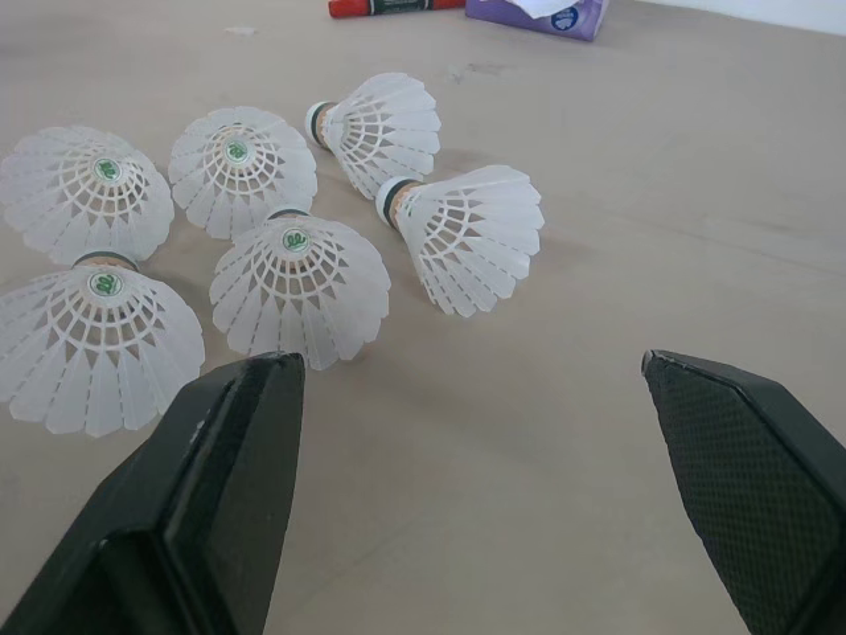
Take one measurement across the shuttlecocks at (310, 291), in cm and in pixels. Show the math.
Real size: about 6.5 cm
Endpoints: (215, 271), (387, 308)
Size in the image = sqrt((387 - 215)^2 + (308 - 271)^2) = 176 px
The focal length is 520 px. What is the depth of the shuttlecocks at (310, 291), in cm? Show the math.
Depth = focal length * real size / size in the image = 520 * 6.5 / 176 = 19.2 cm
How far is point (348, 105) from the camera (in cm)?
26.4
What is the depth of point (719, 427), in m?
0.077
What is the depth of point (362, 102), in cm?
26.4
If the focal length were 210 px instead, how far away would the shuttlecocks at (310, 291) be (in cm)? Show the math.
Depth = focal length * real size / size in the image = 210 * 6.5 / 176 = 7.8 cm
